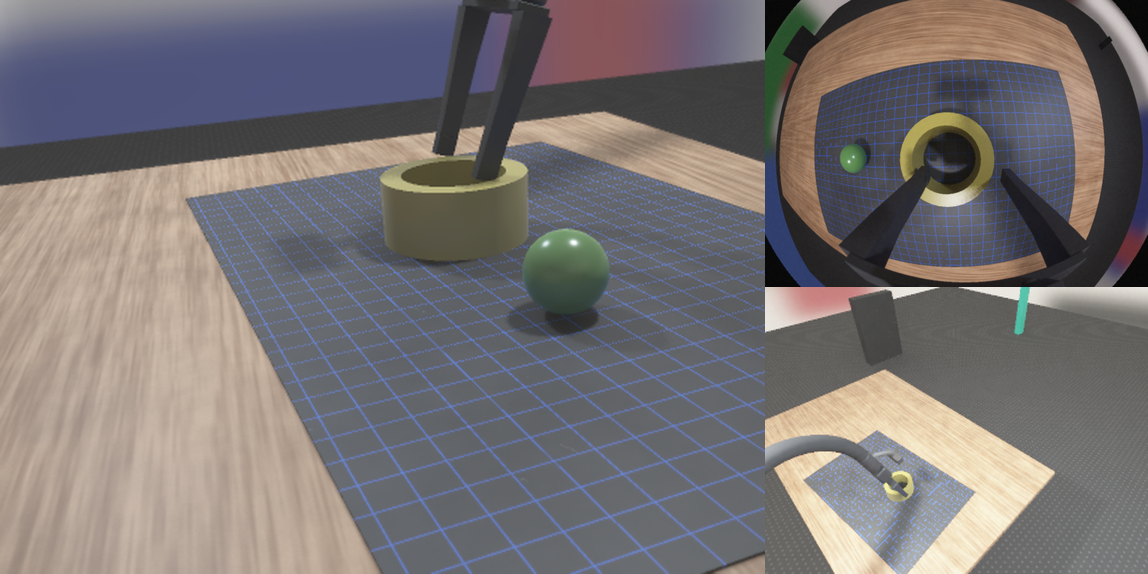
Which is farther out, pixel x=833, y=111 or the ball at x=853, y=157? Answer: pixel x=833, y=111
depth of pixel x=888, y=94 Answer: 19.9 centimeters
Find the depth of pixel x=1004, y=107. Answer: 19.2 centimeters
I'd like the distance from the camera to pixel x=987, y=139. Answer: 14.1 centimeters
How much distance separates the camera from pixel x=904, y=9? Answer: 22.8 centimeters
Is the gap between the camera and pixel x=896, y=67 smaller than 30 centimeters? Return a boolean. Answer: true
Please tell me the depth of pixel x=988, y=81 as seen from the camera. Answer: 19.6 centimeters
